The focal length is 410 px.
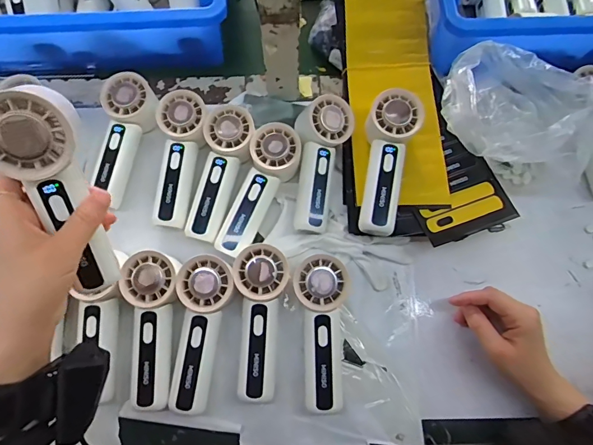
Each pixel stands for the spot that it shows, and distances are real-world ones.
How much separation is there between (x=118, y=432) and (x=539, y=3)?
2.552ft

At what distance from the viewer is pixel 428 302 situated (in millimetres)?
485

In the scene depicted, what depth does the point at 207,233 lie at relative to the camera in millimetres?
459

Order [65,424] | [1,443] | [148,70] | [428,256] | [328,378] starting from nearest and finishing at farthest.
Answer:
[1,443], [65,424], [328,378], [428,256], [148,70]

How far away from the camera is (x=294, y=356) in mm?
451

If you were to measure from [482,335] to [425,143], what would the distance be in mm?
229

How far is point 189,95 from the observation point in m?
0.48

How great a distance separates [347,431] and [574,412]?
23.1cm

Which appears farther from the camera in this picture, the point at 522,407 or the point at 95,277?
the point at 522,407

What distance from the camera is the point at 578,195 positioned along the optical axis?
534 millimetres

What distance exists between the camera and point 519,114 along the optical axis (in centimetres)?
46.9

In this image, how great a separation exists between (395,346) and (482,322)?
0.10 meters

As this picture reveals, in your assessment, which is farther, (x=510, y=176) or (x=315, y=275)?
(x=510, y=176)

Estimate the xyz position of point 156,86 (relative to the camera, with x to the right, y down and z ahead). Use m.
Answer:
(-0.187, -0.181, 0.551)

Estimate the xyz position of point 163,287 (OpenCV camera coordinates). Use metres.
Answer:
(-0.135, 0.066, 0.422)

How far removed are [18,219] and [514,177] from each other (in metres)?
0.53

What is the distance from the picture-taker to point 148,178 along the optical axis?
50.3 centimetres

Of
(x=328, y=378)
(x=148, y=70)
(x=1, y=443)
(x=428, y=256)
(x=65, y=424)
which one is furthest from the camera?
(x=148, y=70)

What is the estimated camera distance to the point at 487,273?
19.67 inches

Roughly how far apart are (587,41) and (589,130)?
0.472 ft

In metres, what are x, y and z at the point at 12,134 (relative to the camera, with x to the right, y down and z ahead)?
(-0.180, -0.055, 0.261)

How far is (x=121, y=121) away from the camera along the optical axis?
48.7 centimetres

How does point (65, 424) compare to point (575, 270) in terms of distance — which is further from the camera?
point (575, 270)
